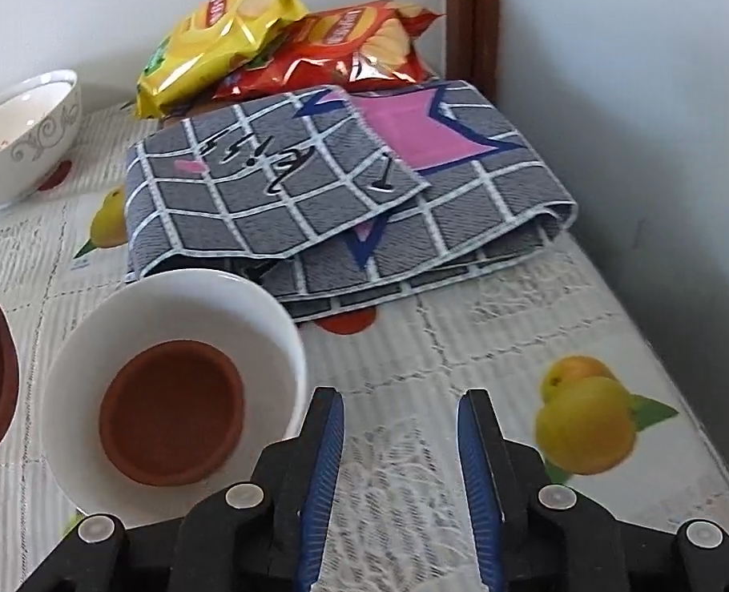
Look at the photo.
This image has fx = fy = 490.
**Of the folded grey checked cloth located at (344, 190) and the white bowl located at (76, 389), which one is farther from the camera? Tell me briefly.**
The folded grey checked cloth, it's more distant.

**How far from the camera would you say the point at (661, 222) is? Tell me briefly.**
That's 361 millimetres.

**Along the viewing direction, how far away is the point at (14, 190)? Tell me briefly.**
Maybe 356 millimetres.

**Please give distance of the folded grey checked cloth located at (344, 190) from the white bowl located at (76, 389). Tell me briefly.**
Looks like 190 millimetres.

